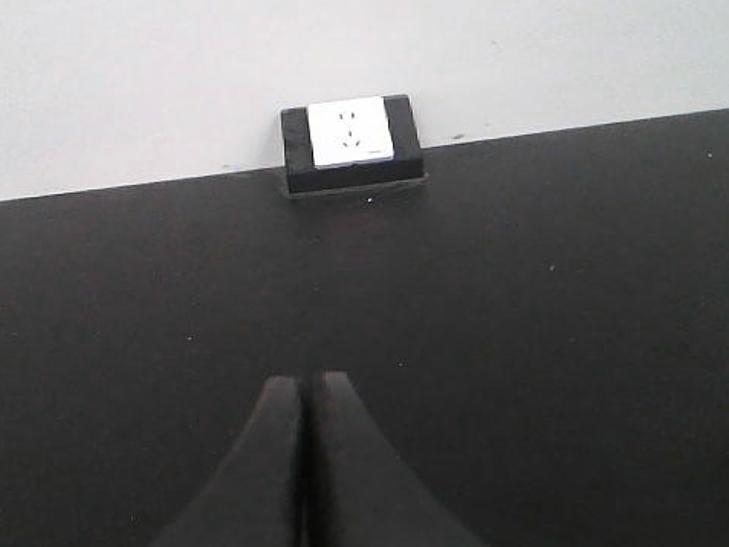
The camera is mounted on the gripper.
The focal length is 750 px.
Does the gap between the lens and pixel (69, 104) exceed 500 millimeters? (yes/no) Yes
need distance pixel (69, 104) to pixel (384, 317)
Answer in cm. Approximately 46.9 centimeters
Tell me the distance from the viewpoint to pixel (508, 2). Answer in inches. Approximately 31.8 inches
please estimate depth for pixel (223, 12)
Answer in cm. Approximately 77.6 centimeters
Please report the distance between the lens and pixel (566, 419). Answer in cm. Approximately 46.6 centimeters
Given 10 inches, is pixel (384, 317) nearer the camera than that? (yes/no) No
